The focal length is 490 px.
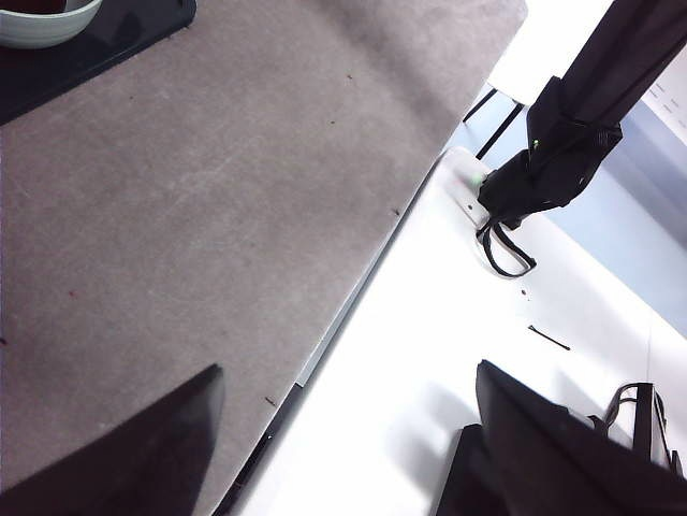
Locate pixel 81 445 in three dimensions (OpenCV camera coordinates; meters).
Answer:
(-0.148, 0.102, 0.267)

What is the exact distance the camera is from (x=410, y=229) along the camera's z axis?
18.43 inches

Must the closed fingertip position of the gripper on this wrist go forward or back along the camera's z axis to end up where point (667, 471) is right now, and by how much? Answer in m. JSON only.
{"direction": "back", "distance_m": 0.049}

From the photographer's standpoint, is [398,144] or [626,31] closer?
[626,31]

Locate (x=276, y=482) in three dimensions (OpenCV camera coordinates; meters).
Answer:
(-0.048, 0.141, 0.310)

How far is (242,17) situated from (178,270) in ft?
0.905

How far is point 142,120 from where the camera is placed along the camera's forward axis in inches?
14.52

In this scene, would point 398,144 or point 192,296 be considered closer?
point 192,296

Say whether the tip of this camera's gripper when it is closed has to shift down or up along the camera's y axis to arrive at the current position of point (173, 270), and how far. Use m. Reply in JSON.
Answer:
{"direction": "up", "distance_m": 0.022}

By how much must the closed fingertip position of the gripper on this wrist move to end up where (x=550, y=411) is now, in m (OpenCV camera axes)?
(0.037, -0.001, -0.030)

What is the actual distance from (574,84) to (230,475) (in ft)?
1.279

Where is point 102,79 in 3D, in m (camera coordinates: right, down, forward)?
(-0.186, -0.135, 0.367)

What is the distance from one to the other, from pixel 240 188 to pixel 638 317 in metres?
0.507

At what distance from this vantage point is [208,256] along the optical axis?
350mm

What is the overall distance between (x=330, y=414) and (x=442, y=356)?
0.403ft

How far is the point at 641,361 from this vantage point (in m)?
0.568

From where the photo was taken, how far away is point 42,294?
0.944ft

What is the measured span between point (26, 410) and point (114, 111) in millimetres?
214

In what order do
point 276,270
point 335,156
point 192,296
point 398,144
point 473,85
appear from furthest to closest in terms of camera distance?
point 473,85, point 398,144, point 335,156, point 276,270, point 192,296

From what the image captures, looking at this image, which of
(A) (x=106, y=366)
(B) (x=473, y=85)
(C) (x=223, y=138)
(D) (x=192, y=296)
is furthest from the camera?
(B) (x=473, y=85)

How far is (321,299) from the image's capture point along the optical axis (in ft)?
1.260

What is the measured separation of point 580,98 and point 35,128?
0.406m

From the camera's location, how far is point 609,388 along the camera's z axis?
0.517 metres

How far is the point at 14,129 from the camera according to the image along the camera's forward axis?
0.319 metres

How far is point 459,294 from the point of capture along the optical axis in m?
0.464

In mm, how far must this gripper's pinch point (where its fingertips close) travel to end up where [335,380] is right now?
246

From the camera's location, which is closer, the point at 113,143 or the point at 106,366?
the point at 106,366
